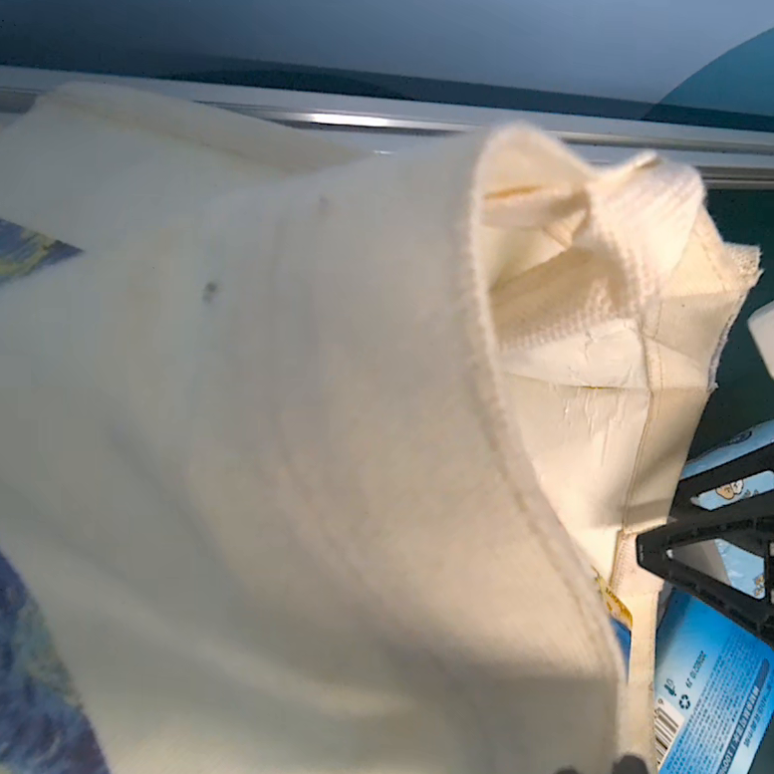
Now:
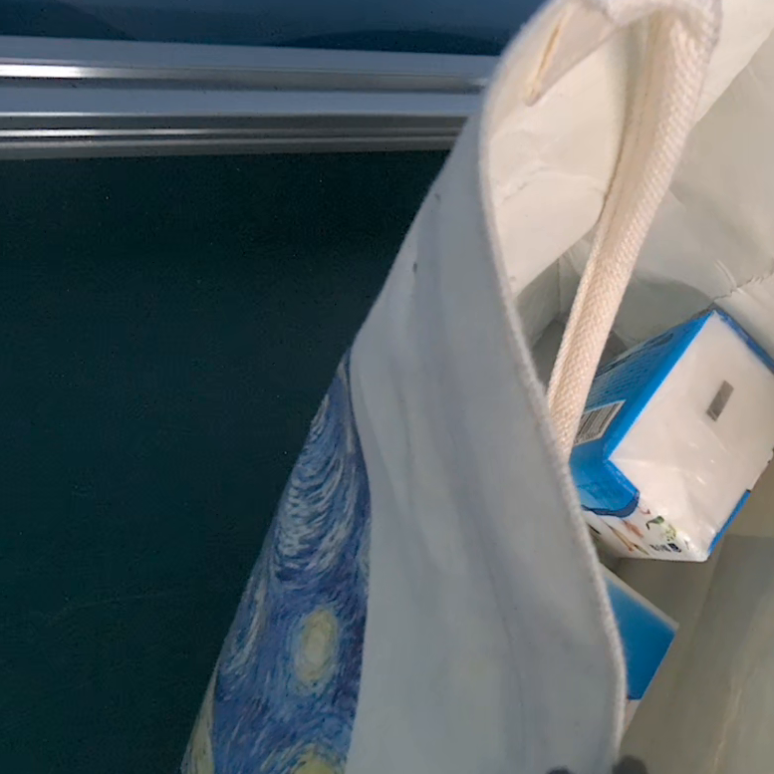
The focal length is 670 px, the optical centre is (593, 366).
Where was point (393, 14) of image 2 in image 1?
[275, 53]
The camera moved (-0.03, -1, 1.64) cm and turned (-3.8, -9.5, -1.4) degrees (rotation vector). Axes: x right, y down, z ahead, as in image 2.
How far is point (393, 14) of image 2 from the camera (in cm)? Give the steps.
Same point in image 1: (275, 53)
Lens distortion: small, but non-square pixels can throw off triangulation
Depth by eye ~ 33.2 cm
